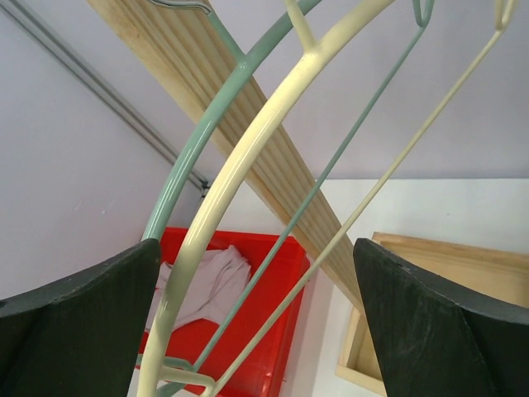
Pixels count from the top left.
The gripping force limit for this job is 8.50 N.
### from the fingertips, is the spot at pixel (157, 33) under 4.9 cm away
No

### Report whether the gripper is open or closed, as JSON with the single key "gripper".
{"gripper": "open"}

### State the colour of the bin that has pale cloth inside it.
The bin is red.

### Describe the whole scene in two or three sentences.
Curved green and cream rods or tubes fill the foreground, with a ribbed wooden piece slanting behind them. Below are a red bin holding some pale cloth and a shallow light-wood tray or box on a white surface. Two dark gripper fingers reach in from the lower left and right.

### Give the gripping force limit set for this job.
8.50 N

